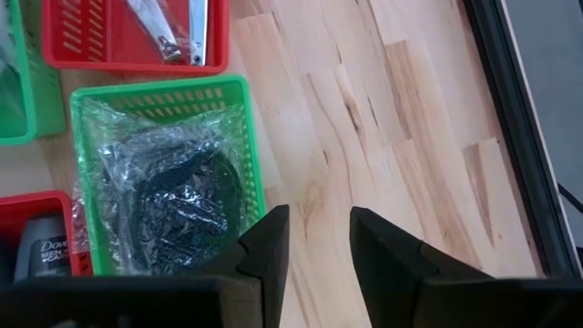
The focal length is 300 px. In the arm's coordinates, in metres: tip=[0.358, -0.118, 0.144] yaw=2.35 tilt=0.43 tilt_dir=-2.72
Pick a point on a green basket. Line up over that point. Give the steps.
Green basket: at (249, 135)
Spot straight below the gripper: (276, 193)
Error right in the image ≈ -0.025 m
Error up in the image ≈ 0.043 m
Image right, in the arm's axes = (cos(yaw), sin(yaw)) = (cos(2.35), sin(2.35)) = (-0.703, 0.711)
Image up, in the arm's axes = (-sin(yaw), cos(yaw)) = (-0.711, -0.703)
Move = error right × image right + error up × image up = -0.025 × (-0.703, 0.711) + 0.043 × (-0.711, -0.703) = (-0.013, -0.048) m
Target = tip + move = (0.358, -0.118) + (-0.013, -0.048) = (0.345, -0.166) m
Length of the move = √((-0.013)² + (-0.048)²) = 0.050 m
Lined up before the move (within 0.02 m)? 0.050 ≥ 0.02, so no
